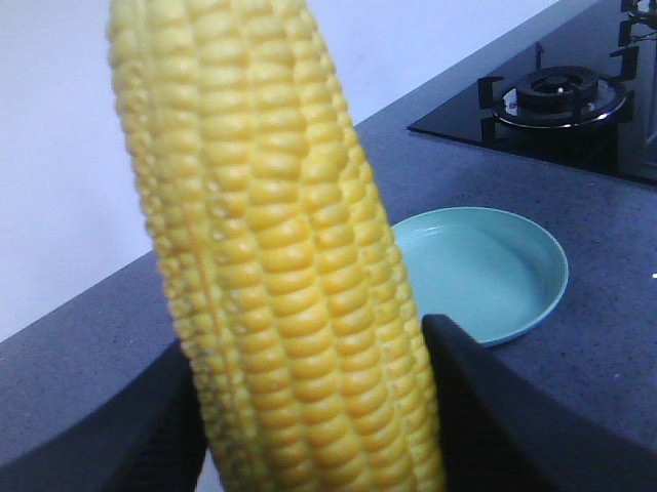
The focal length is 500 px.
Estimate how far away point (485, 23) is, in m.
1.019
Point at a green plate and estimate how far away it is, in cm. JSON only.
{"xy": [487, 269], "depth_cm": 51.2}
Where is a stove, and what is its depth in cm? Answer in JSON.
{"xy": [569, 101], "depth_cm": 70.4}
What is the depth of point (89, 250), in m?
0.682
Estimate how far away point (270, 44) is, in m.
0.082
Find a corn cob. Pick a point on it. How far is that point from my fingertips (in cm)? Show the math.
Where the fingertips would meet: pixel (318, 350), depth: about 12.0 cm
Corn cob: pixel (293, 306), depth: about 8.2 cm
Forward = object depth - fingertip depth = 8.2 - 12.0 = -3.8 cm
Right of the fingertips: about -0.4 cm
Down from the fingertips: about -1.7 cm
Straight-line distance = sqrt(forward^2 + right^2 + down^2) = sqrt((-3.8)^2 + (-0.4)^2 + (-1.7)^2) = 4.2 cm
